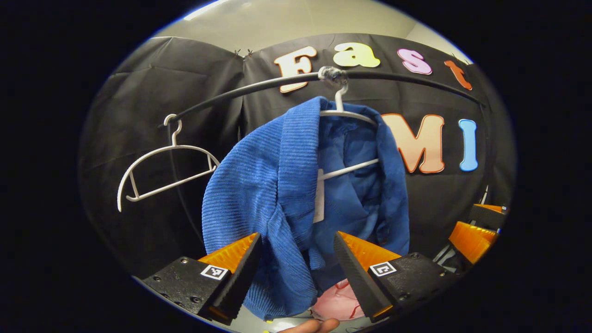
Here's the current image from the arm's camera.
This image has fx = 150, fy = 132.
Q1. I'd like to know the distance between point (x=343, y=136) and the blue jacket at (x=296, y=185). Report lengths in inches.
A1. approx. 5.4 in

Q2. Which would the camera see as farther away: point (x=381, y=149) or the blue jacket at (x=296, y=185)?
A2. point (x=381, y=149)

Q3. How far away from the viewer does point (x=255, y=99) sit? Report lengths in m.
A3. approx. 0.749 m

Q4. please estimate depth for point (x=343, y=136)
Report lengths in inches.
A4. approx. 8.9 in

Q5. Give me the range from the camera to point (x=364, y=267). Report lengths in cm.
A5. approx. 7.1 cm

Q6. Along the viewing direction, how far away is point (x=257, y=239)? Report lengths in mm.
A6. approx. 123 mm

